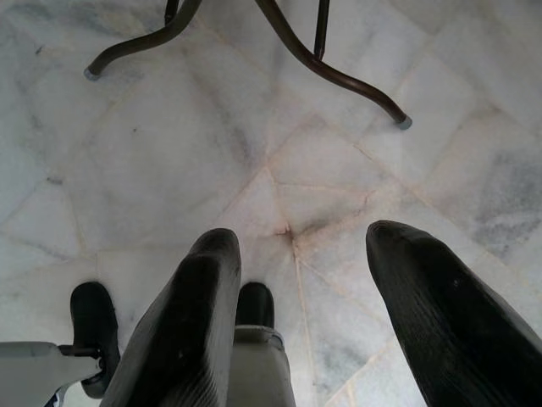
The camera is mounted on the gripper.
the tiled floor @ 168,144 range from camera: 67.2 centimeters
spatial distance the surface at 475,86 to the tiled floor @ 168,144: 64.6 centimeters
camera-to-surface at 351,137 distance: 68.3 centimeters
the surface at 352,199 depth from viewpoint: 66.3 centimeters
